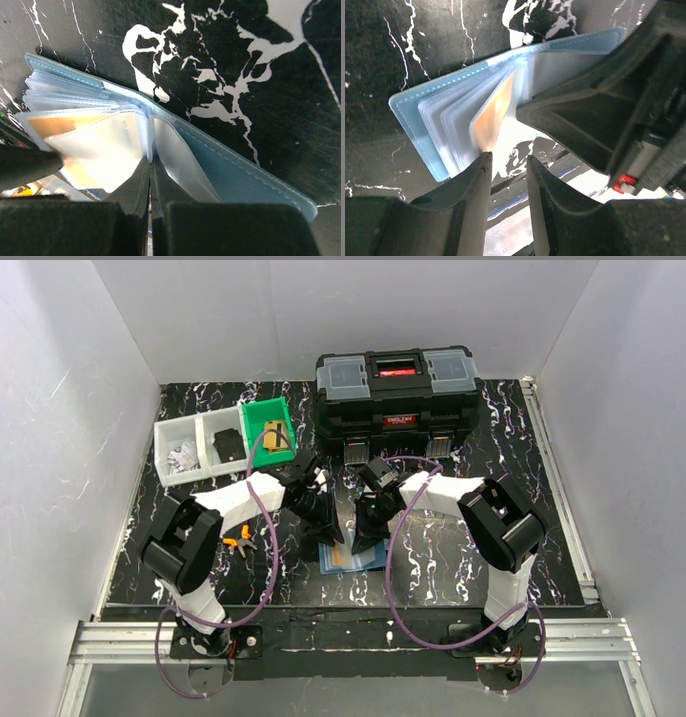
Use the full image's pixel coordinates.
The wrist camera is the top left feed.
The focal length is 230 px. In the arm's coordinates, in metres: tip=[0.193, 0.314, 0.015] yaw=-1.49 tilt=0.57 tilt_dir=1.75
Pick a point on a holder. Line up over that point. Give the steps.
Holder: at (246, 181)
Where the gripper would land: (153, 156)
Gap right in the image ≈ 0.054 m
Gap up in the image ≈ 0.033 m (measured parallel to the ground, though from here the point appears below the landing spot)
Image right, in the arm's axes = (cos(yaw), sin(yaw)) = (cos(-1.49), sin(-1.49)) = (0.081, -0.997)
Image up, in the arm's axes = (-sin(yaw), cos(yaw)) = (0.997, 0.081)
Move = gap right · image right + gap up · image up = 0.054 · (0.081, -0.997) + 0.033 · (0.997, 0.081) = (0.037, -0.051) m
New position = tip + move = (0.193, 0.314) + (0.037, -0.051) = (0.230, 0.263) m
Length of the move = √(0.037² + (-0.051)²) = 0.063 m
Lined up already (within 0.02 m)? 0.063 ≥ 0.02, so no
